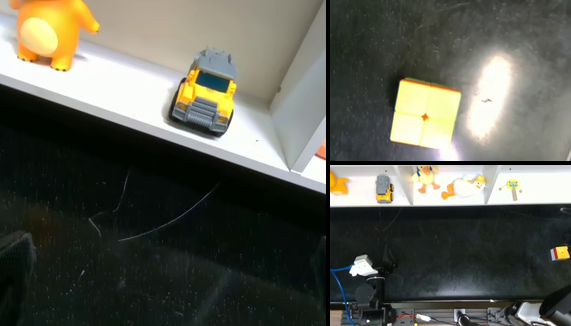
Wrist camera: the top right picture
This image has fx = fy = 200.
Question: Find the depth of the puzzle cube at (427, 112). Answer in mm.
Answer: I'd estimate 169 mm.

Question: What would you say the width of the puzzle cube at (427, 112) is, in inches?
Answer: The puzzle cube at (427, 112): about 2 in.

